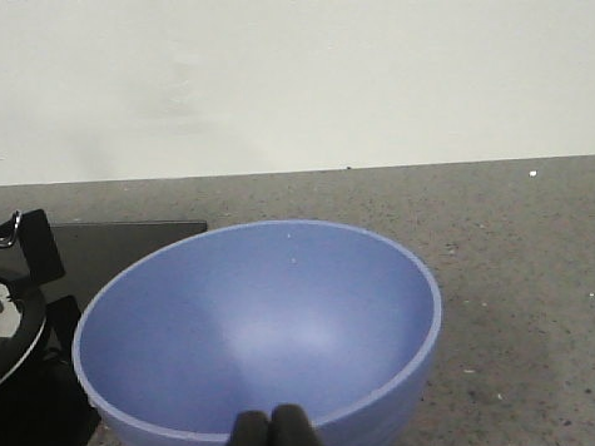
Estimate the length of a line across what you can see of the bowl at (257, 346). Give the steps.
Actual size ≈ 13.1 cm
Opposite edges: (76, 370), (437, 336)
Apparent size = √((437 − 76)² + (370 − 336)²) = 363 px
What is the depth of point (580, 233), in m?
0.401
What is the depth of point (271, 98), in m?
0.528
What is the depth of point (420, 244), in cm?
41.3
